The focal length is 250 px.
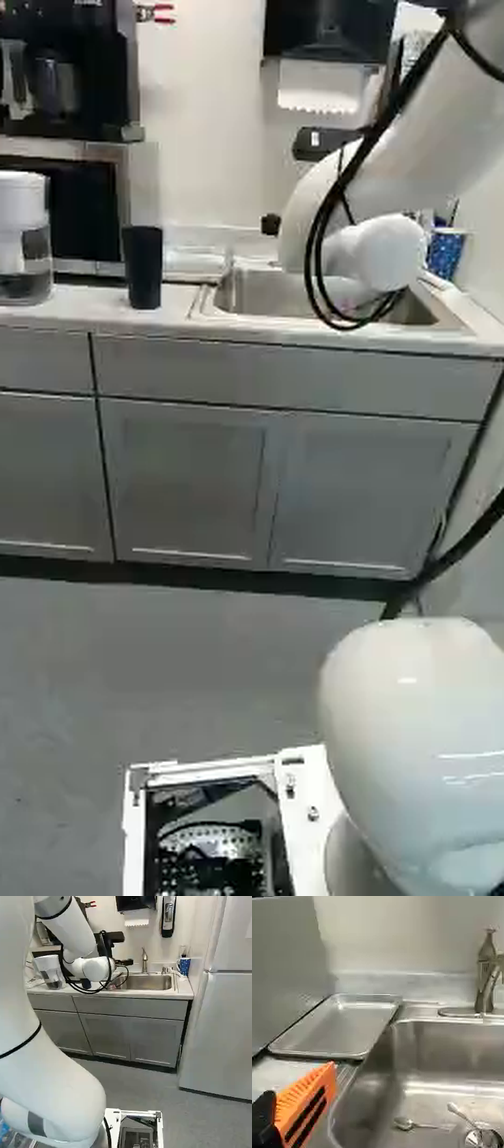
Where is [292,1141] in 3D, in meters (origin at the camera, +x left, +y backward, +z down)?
(0.041, -0.141, 0.060)

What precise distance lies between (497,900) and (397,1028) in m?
0.451

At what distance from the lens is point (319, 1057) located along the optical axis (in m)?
0.588

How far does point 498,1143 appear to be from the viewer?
56.6cm

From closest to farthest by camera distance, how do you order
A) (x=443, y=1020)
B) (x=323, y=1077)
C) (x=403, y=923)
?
(x=323, y=1077)
(x=443, y=1020)
(x=403, y=923)

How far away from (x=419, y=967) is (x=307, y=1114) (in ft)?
2.275

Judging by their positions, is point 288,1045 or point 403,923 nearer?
point 288,1045

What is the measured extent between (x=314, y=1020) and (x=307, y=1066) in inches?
7.80

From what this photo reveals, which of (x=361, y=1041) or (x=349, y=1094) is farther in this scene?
(x=361, y=1041)

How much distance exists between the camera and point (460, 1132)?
24.03 inches

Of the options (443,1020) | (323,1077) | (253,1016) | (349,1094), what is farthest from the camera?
(443,1020)

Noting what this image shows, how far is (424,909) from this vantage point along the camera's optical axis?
702 millimetres

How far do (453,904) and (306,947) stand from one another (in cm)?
42.2

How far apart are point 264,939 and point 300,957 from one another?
129 mm

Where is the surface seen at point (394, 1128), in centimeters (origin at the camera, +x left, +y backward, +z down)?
(-4.3, -64.6, 26.5)

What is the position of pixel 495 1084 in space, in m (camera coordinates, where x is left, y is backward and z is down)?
(-0.335, -0.681, 0.181)

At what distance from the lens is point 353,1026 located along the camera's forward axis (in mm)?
705

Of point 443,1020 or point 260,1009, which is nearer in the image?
point 260,1009

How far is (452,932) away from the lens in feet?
2.317

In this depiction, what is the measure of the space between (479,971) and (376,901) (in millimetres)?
362

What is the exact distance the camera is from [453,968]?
75.4 cm

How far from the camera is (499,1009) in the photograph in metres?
0.683

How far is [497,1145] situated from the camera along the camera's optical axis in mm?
562
